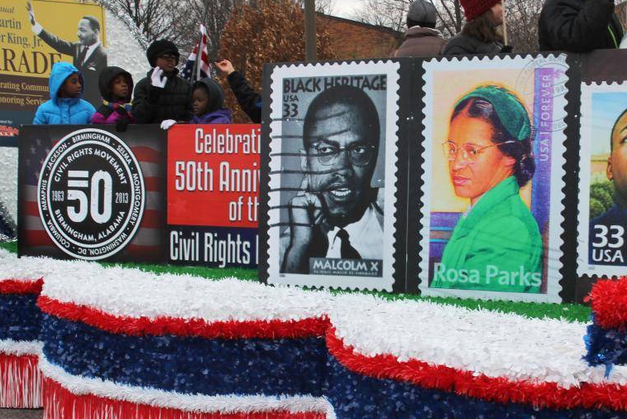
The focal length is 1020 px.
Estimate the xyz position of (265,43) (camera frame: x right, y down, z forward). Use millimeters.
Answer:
(-1379, -4858, 30165)

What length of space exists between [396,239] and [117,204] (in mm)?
2392

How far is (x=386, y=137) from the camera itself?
5102 mm

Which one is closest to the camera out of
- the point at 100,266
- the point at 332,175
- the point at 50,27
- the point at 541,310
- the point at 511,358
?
the point at 511,358

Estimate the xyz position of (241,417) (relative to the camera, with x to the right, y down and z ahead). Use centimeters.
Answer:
(-32, 95, 467)

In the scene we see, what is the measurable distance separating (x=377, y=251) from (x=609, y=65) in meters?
1.47

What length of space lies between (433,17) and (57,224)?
9.45 feet

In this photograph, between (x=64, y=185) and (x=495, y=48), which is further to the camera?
(x=64, y=185)

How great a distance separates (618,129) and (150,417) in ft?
8.43

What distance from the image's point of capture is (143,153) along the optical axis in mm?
6646

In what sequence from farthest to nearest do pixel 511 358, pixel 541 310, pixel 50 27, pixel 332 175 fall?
pixel 50 27, pixel 332 175, pixel 541 310, pixel 511 358

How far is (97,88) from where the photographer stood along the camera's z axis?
10.5m

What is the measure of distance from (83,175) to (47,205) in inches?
13.9

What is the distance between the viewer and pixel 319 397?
4578 mm

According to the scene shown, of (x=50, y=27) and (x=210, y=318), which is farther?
(x=50, y=27)

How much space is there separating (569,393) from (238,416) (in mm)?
1900

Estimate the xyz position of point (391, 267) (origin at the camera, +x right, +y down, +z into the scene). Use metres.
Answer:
(0.39, 0.29, 5.11)

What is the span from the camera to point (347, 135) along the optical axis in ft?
17.2

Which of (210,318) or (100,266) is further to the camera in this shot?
(100,266)

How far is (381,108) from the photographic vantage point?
513cm

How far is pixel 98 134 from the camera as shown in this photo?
6886 mm

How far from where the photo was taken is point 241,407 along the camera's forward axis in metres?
4.64

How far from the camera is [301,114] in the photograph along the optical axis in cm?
538
